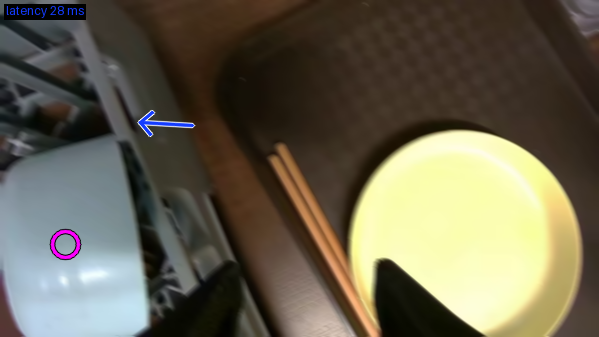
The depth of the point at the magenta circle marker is 0.13 m.
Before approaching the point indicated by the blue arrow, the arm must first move 0.09 m left and 0.02 m up.
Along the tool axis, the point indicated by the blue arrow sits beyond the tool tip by 0.10 m.
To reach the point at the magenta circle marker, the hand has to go left.
